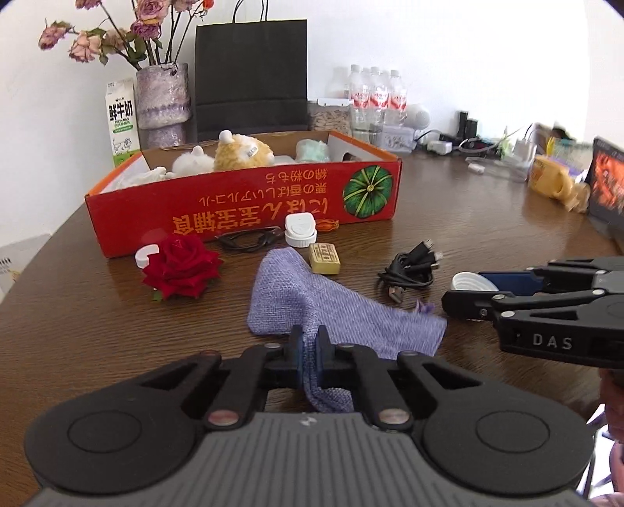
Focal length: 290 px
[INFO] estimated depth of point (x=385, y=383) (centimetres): 7.4
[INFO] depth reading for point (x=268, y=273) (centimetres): 19.9
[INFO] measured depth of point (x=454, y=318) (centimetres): 19.3
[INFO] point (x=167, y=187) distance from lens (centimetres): 23.6
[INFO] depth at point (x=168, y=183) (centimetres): 23.3
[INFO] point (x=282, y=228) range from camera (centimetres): 29.7
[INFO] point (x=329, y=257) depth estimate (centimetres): 24.1
